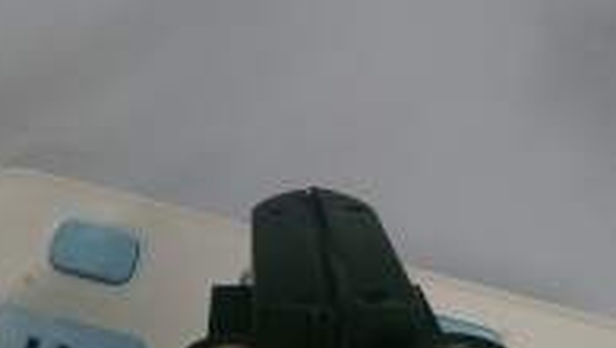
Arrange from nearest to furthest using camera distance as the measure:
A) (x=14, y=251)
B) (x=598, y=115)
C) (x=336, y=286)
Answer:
(x=336, y=286) → (x=14, y=251) → (x=598, y=115)

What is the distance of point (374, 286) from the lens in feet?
0.271

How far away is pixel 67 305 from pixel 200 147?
0.067 meters

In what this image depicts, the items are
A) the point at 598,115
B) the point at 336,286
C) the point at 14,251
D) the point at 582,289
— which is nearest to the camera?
the point at 336,286

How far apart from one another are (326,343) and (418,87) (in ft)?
0.485

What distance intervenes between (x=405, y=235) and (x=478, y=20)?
0.079 meters

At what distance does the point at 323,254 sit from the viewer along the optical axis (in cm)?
9.0

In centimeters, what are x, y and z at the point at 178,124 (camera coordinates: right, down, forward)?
(-3.7, -1.4, 19.5)

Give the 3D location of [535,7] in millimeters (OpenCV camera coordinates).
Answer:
(74, -54, 235)

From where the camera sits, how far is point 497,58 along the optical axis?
225 mm

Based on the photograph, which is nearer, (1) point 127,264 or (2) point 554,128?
(1) point 127,264

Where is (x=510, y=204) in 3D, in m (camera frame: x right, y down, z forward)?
(0.058, 0.009, 0.206)

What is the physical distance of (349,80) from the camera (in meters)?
0.211

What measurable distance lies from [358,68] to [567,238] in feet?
0.258

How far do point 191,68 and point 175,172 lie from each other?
0.111 feet

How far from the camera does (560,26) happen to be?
23.4 centimetres

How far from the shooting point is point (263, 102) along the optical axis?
203mm

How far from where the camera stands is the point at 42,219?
14.8cm

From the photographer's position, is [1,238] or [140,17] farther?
[140,17]

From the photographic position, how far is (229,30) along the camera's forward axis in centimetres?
21.0

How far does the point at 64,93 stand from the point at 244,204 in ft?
0.200

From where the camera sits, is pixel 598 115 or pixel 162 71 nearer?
pixel 162 71

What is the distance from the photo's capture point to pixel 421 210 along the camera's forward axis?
19.9cm
